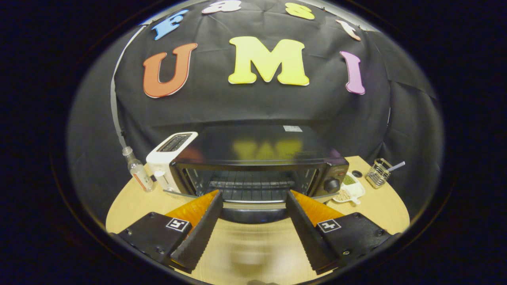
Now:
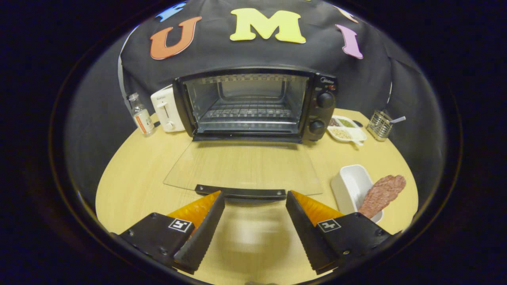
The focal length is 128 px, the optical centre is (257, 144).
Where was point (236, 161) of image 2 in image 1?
[244, 237]
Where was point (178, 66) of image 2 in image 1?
[173, 110]
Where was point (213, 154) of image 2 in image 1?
[221, 228]
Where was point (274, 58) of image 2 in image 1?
[276, 108]
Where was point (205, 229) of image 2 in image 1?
on the gripper
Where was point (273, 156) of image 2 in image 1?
[277, 231]
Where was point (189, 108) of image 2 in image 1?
[191, 190]
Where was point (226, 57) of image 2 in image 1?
[225, 106]
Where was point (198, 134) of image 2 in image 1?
hidden
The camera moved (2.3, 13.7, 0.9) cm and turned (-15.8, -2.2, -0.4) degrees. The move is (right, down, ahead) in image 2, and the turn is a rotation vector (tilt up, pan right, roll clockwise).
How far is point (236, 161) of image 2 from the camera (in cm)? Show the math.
Same point in image 1: (244, 237)
Lens distortion: too large to triangulate
Depth by eye ≈ 26.8 cm
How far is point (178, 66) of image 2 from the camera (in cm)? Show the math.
Same point in image 1: (173, 110)
Lens distortion: too large to triangulate
Depth by eye ≈ 42.0 cm
